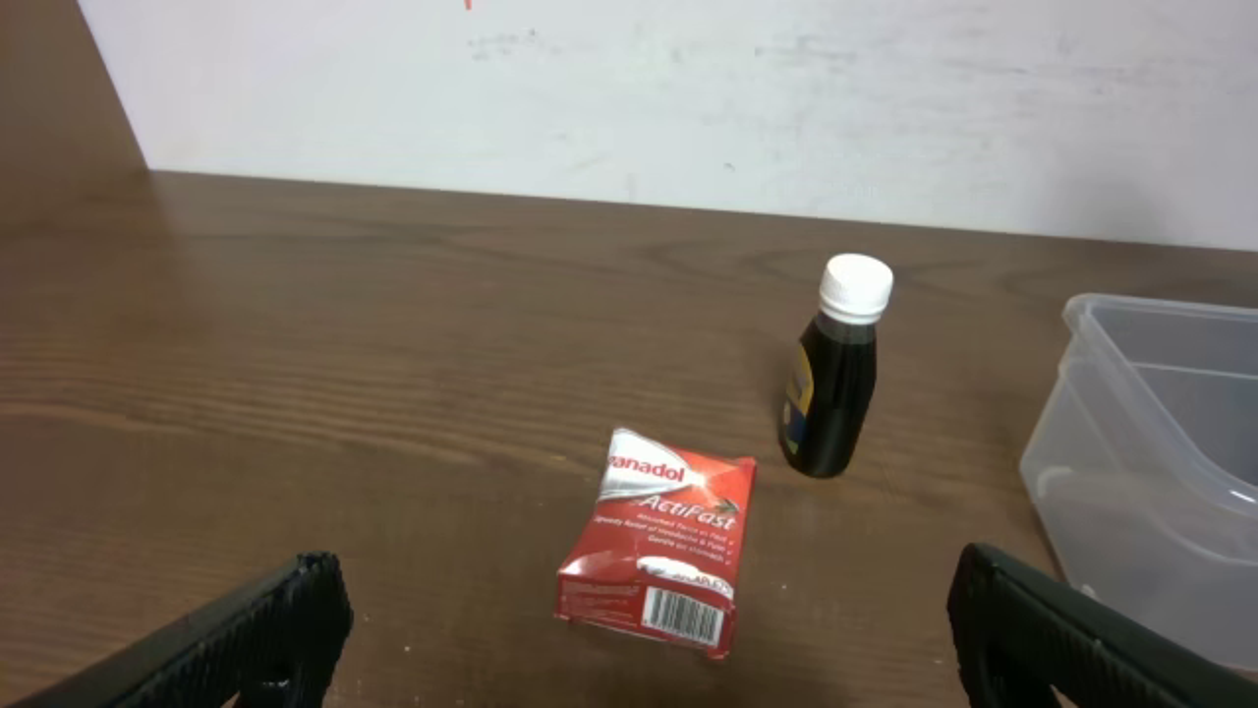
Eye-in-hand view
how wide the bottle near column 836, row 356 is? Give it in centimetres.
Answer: Around 3.7 cm.
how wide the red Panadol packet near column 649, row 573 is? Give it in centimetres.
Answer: Around 6.0 cm.
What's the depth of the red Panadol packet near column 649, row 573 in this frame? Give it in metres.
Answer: Around 0.241 m.
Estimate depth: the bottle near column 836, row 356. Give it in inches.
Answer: Around 11.3 in.
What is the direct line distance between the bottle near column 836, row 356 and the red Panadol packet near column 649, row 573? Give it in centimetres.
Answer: Around 12.6 cm.
